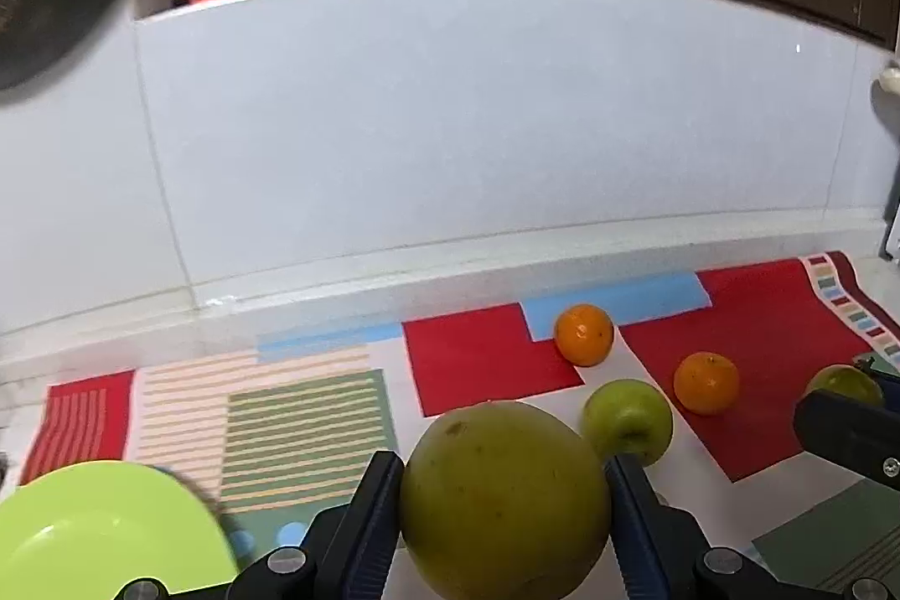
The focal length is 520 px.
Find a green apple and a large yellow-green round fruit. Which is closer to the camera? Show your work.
Green apple: at (628, 415), depth ≈ 25.2 cm
Large yellow-green round fruit: at (502, 502), depth ≈ 9.5 cm
Depths: 9.5 < 25.2
Closer to the camera: large yellow-green round fruit
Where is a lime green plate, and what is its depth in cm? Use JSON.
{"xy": [176, 544], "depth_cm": 20.3}
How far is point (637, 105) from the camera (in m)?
0.34
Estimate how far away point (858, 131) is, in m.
0.41
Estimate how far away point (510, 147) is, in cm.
33.4
